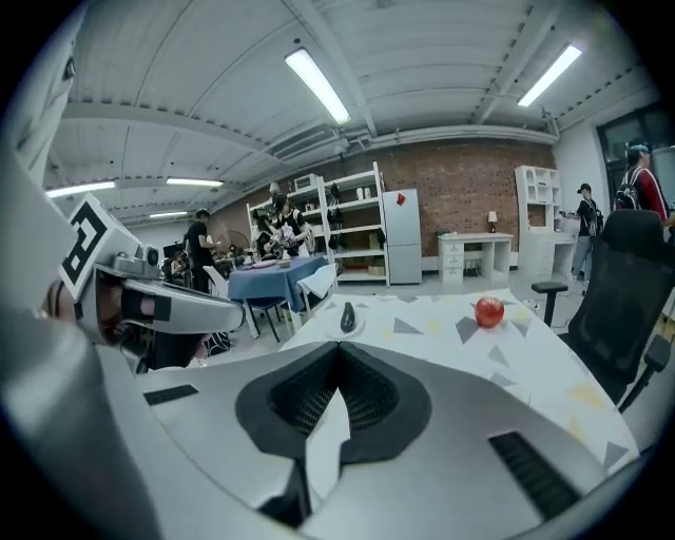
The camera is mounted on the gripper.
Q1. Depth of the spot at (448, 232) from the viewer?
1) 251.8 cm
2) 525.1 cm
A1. 1) 251.8 cm

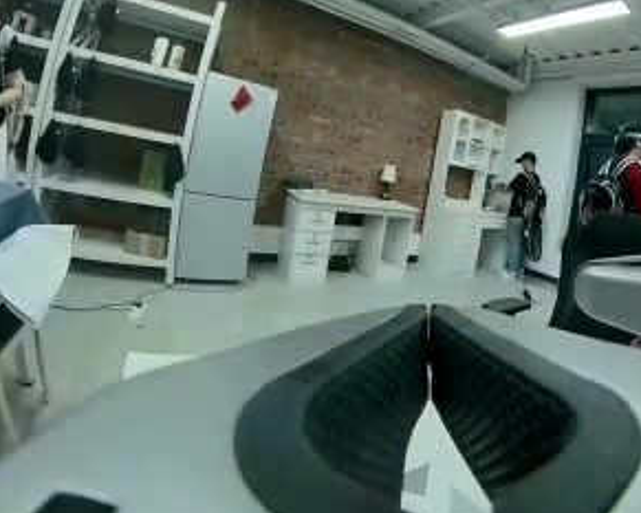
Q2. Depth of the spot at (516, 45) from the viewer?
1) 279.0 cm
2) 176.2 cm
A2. 1) 279.0 cm

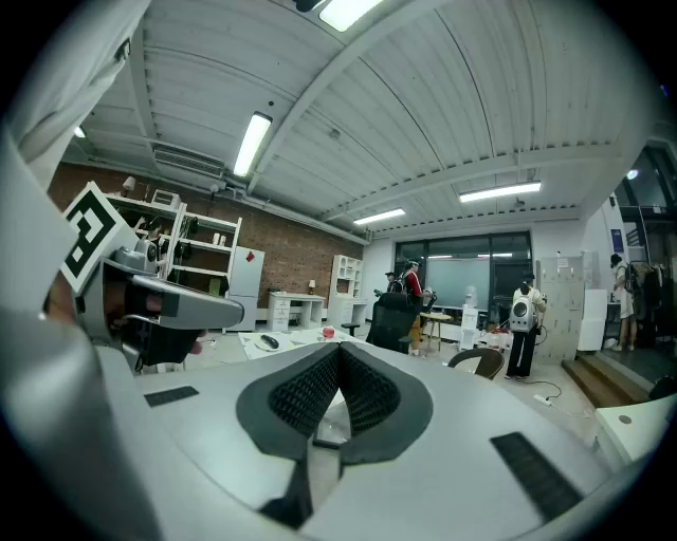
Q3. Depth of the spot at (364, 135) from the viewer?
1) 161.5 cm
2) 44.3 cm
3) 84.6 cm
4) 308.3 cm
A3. 1) 161.5 cm

